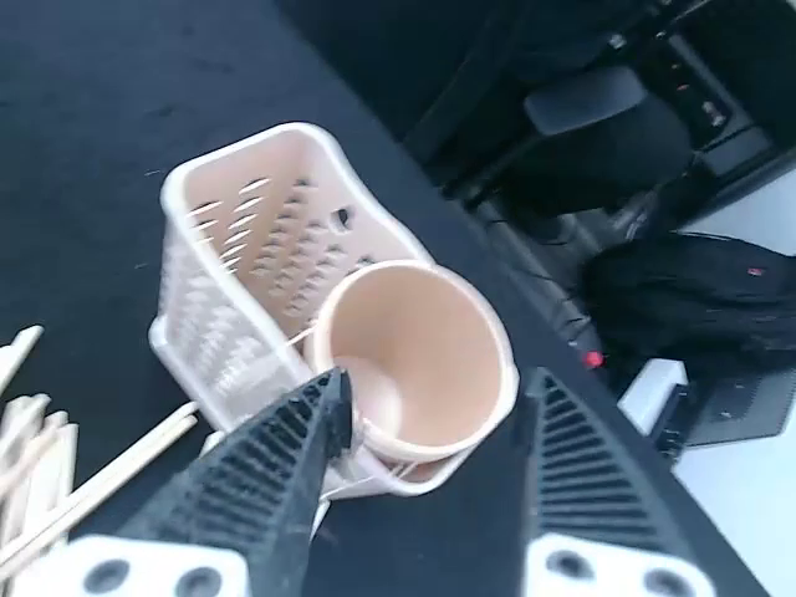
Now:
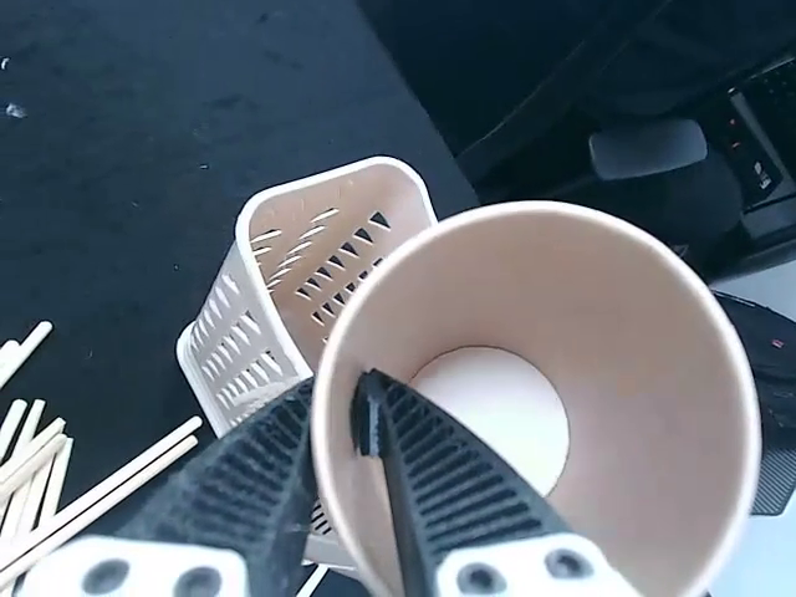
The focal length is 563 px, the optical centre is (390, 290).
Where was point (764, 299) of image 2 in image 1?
[736, 231]
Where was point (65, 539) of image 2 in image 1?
[81, 511]
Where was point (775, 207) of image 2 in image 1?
[731, 142]
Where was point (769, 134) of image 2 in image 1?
[713, 73]
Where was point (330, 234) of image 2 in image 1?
[267, 205]
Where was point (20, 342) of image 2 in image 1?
[15, 349]
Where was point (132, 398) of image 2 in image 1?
[123, 384]
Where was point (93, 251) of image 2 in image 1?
[68, 261]
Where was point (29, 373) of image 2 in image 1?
[28, 372]
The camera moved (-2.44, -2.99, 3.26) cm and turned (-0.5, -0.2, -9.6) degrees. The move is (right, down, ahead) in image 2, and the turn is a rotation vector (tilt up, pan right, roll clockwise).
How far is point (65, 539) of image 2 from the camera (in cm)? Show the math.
In image 1: (81, 511)
Lens distortion: small
Corrected for the turn = (81, 511) rotated by (0.5, 0.2, 9.6) degrees = (53, 451)
Disparity in y = 451 - 539 = -88 px
Pixels from centre = 451 - 290 = 161 px
Depth = (focal length · move down - pixels from centre · move ahead) / disparity = (563 · (-2.99) - 161 · 3.26) / (-88) = (-1683.37 - 524.86) / (-88) = -2208.23 / (-88) = 25.1 cm
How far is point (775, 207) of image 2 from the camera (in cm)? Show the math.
In image 1: (731, 142)
Lens distortion: small
Corrected for the turn = (731, 142) rotated by (0.5, 0.2, 9.6) degrees = (755, 196)
Disparity in x = 755 - 775 = -20 px
Pixels from centre = 755 - 390 = 365 px
Depth = (focal length · move right - pixels from centre · move ahead) / disparity = (563 · (-2.44) - 365 · 3.26) / (-20) = (-1373.72 - 1189.9) / (-20) = -2563.62 / (-20) = 128.2 cm
